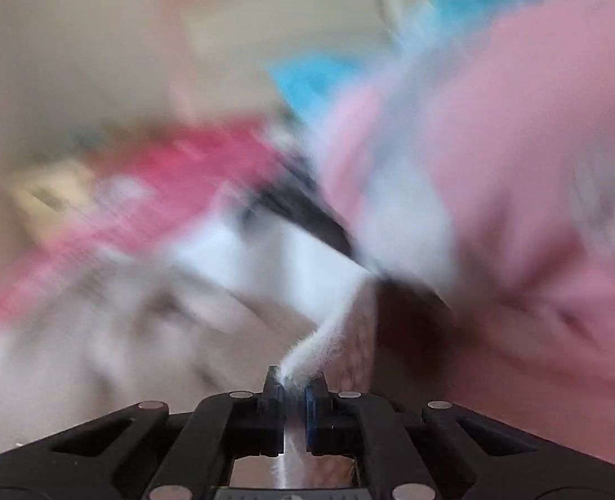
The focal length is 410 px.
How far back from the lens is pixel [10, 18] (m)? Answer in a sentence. Pixel [10, 18] appears at a camera distance of 1.328m.
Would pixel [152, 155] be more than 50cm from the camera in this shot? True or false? True.
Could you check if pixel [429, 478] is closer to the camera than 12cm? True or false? True.
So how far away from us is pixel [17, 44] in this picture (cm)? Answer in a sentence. Pixel [17, 44] lies at roughly 138.9cm from the camera.
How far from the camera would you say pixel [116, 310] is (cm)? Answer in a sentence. The camera is separated from pixel [116, 310] by 43.7cm.
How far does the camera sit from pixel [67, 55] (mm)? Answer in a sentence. The z-distance from the camera to pixel [67, 55] is 1385mm.
